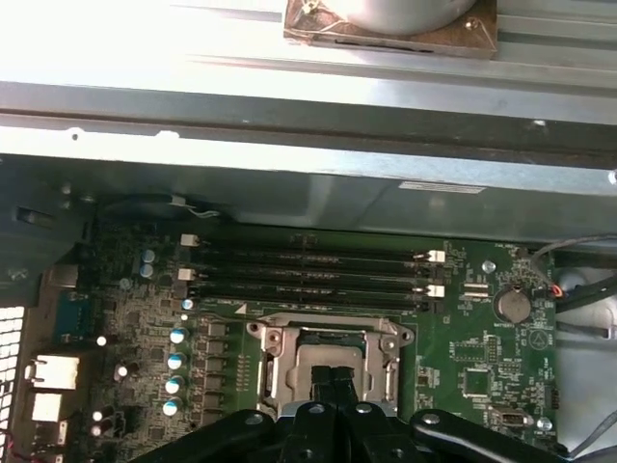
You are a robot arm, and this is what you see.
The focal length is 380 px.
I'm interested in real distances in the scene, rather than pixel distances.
Prompt: Tell me how far it is between point <160, 260> and point <49, 328>. Tell me briefly.
Response: It's about 70 mm.

Prompt: Could you estimate how far point <517, 392> is from the camera? Tell me briefly.
Response: About 235 mm.

Prompt: what is distance between point <71, 89> and point <295, 55>
Tell me briefly.
Response: They're about 219 mm apart.

Prompt: Camera-wise, point <160, 260> or point <71, 89>, which is closer? Tell me briefly.
Response: The closer one is point <71, 89>.

Prompt: For point <466, 172> and point <295, 55>, which is farther from the camera? Tell me briefly.
Response: Point <295, 55> is deeper.

Prompt: What's the z-distance of point <491, 395> from the camera? Tell me briefly.
Response: It's 234 mm away.

Prompt: What's the depth to point <49, 328>? Tell me briefly.
Response: About 215 mm from the camera.

